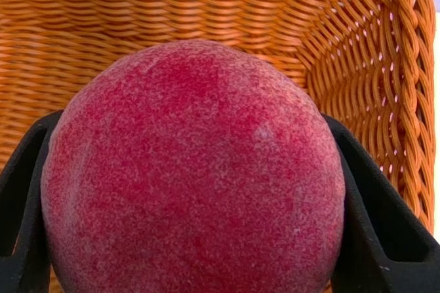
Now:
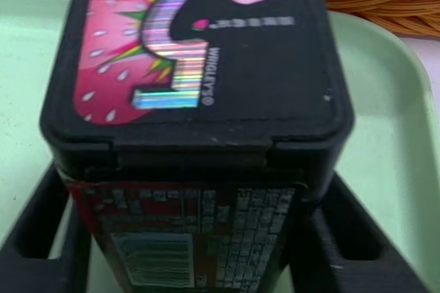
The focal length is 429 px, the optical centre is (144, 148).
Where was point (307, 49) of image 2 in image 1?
out of view
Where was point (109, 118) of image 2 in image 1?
out of view
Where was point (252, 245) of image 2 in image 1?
out of view
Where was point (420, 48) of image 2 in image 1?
hidden
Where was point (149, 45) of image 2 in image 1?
out of view
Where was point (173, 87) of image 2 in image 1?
out of view
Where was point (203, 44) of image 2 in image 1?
out of view
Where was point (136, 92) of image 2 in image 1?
out of view
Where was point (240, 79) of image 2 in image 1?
out of view
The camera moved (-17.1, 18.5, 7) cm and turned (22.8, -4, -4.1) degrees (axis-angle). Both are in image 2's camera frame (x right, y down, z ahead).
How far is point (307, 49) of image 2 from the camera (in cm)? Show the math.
In image 1: out of view, so can't triangulate
Depth ≈ 7.0 cm
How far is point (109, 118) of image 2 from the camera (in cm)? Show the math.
In image 1: out of view, so can't triangulate
Depth ≈ 6.5 cm
